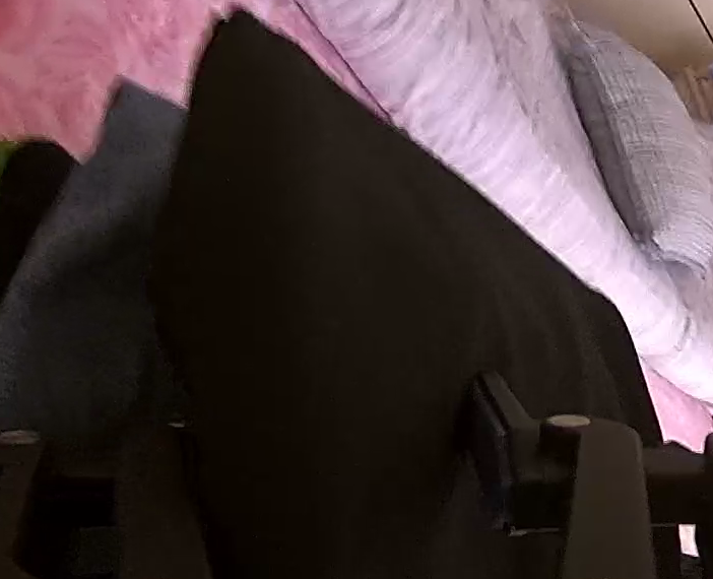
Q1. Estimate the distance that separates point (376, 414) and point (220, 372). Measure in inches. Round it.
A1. About 1 inch.

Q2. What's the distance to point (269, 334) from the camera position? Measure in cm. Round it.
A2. About 11 centimeters.

